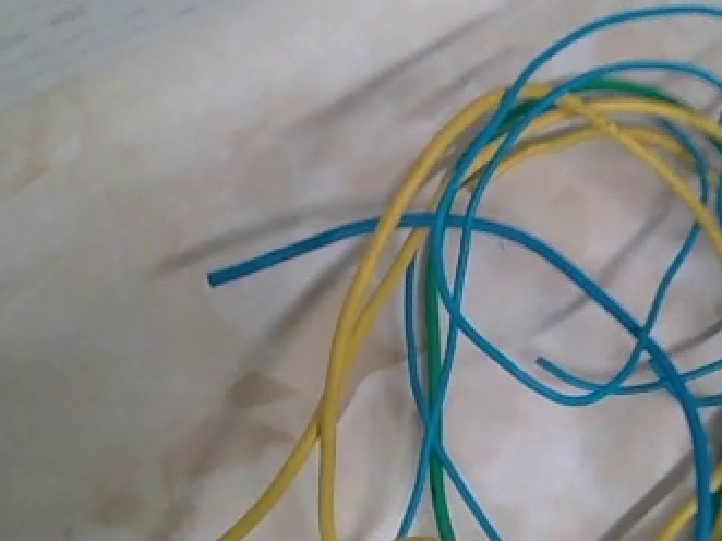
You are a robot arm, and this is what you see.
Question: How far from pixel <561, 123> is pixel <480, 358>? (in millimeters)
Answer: about 60mm

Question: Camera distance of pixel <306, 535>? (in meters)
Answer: about 0.183m

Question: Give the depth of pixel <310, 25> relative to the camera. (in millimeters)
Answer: about 207mm

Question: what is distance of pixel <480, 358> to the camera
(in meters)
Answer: about 0.192m

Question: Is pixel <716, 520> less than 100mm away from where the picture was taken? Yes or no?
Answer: no

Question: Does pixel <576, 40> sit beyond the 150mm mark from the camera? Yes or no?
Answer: yes

